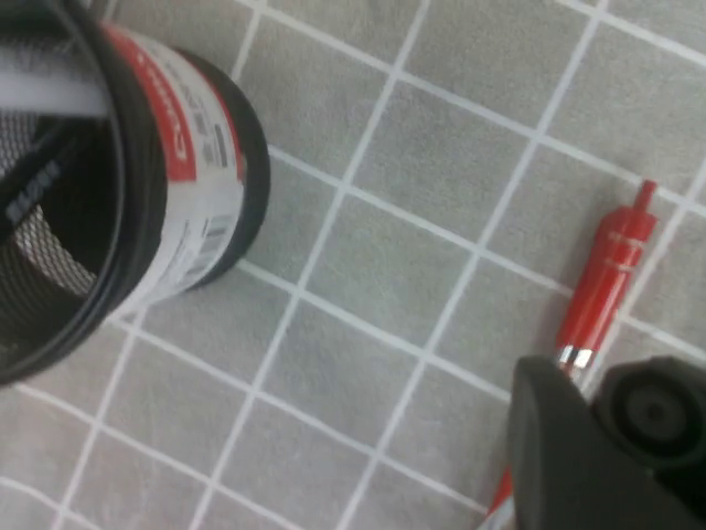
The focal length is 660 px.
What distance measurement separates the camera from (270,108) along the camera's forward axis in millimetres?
223

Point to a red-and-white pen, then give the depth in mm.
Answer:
[606,277], 207 mm

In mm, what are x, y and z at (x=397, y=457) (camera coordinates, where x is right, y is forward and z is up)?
(19, 232, -64)

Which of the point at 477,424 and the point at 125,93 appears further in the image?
the point at 477,424

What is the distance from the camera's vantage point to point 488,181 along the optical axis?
0.700 ft

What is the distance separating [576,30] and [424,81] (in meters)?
0.047

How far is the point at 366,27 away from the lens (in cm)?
21.4

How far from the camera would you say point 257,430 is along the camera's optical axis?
0.786ft

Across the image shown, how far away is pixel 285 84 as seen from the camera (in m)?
0.221

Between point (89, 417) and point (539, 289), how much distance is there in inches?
6.65

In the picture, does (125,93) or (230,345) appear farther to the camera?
(230,345)

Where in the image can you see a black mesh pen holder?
[189,188]

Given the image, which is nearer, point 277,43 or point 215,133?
point 215,133

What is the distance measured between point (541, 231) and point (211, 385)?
0.126m

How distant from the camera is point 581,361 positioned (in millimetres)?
213

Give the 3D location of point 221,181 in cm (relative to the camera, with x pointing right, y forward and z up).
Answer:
(-3.3, 18.1, 2.5)

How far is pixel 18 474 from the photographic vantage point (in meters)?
0.260

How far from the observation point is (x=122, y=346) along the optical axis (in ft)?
0.800

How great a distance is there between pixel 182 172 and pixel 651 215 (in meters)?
0.138
